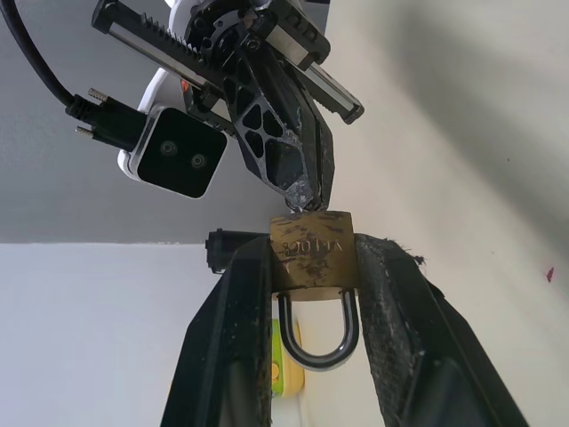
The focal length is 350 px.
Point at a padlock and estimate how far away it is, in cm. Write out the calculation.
Pixel: (313, 244)
Opposite edges: (312, 213), (318, 370)
Size in the image = √((318 - 312)² + (370 - 213)²) = 157 px
Physical size ≈ 4.4 cm
Distance from the camera = focal length × physical size / size in the image = 350 × 4.4 / 157 = 9.8 cm
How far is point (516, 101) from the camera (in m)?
0.174
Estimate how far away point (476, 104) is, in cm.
20.1
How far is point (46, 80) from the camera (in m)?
0.146
